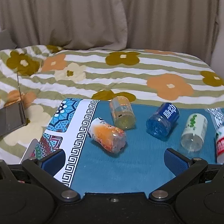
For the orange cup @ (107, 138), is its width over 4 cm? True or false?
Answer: true
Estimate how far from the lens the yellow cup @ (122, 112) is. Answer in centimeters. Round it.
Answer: The yellow cup @ (122, 112) sits 39 cm from the camera.
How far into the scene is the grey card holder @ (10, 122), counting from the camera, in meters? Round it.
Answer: The grey card holder @ (10, 122) lies at roughly 0.70 m from the camera.
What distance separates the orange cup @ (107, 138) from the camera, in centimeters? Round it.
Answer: Along the camera's viewing axis, the orange cup @ (107, 138) is 34 cm out.
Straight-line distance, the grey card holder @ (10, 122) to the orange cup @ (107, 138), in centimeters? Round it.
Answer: The distance separating the grey card holder @ (10, 122) and the orange cup @ (107, 138) is roughly 66 cm.
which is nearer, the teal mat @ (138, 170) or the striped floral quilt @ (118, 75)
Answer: Comparing the teal mat @ (138, 170) with the striped floral quilt @ (118, 75), the nearer to the camera is the teal mat.
